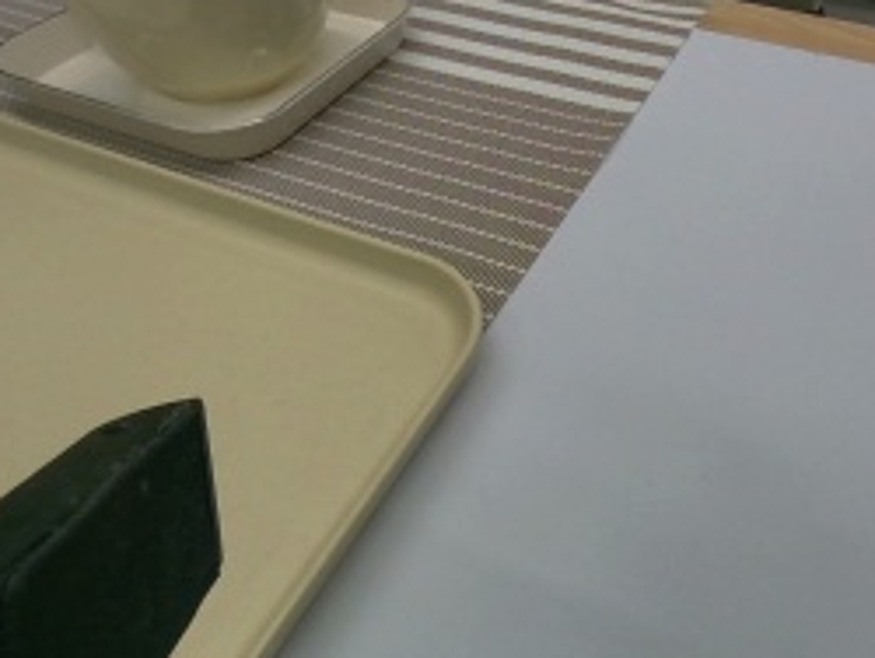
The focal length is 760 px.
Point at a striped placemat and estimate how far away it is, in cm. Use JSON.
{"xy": [449, 159], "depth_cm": 30.6}
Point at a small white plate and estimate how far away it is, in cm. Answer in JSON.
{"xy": [54, 61], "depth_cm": 35.5}
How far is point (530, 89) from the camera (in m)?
0.34
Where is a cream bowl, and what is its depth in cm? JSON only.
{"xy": [208, 22], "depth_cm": 28.6}
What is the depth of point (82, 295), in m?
0.25
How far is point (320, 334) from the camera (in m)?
0.24
